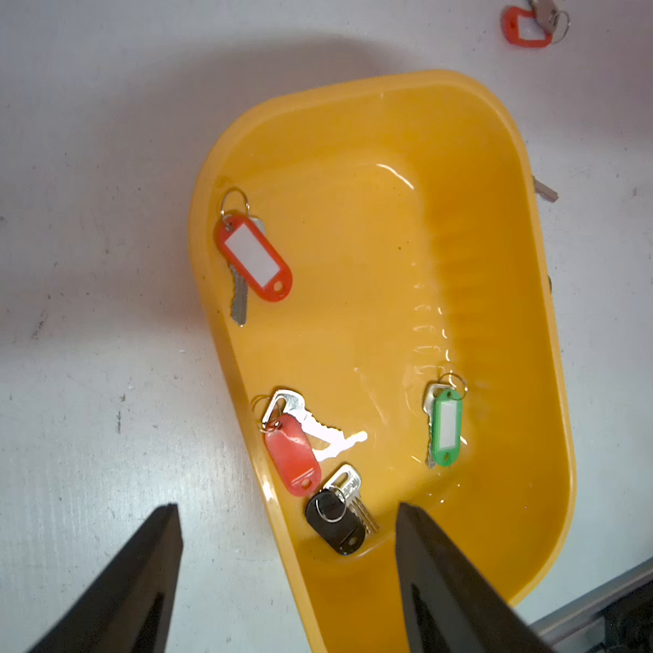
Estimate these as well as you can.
(1) Compute the left/right, up/down and forward/back components of the move to the white label at (x=252, y=257), in the hand frame.
Solution: Move 0.017 m to the left, 0.030 m up and 0.120 m forward.
(2) Please find the distance between the green-tagged key at (x=445, y=427) and the gripper's fingertips.
Solution: Distance is 0.179 m.
(3) Report the depth value at the black-tagged key at (x=333, y=523).
Solution: 0.215 m from the camera.
(4) If we only count the gripper's forward direction, how far is the red-tagged key at (x=290, y=451) from the fingertips?
Solution: That'd be 0.087 m.
(5) gripper to the black-tagged key at (x=333, y=523): go left or go right?
Solution: It's right for the black-tagged key at (x=333, y=523).
